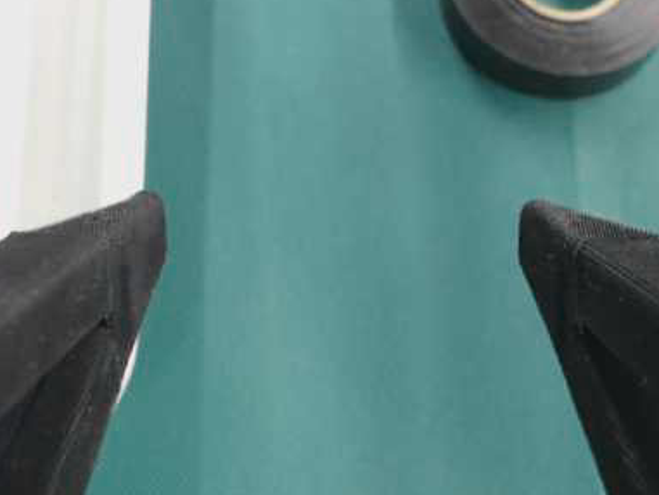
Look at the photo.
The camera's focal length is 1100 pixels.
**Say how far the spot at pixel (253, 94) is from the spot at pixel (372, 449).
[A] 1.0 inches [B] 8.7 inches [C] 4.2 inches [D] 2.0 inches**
C

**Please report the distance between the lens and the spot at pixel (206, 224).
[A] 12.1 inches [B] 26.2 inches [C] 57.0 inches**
A

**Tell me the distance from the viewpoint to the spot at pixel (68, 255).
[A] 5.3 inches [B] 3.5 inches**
A

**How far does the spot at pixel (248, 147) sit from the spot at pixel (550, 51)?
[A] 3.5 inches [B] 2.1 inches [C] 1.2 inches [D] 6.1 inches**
A

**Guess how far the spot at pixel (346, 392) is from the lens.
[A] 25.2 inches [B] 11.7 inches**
B

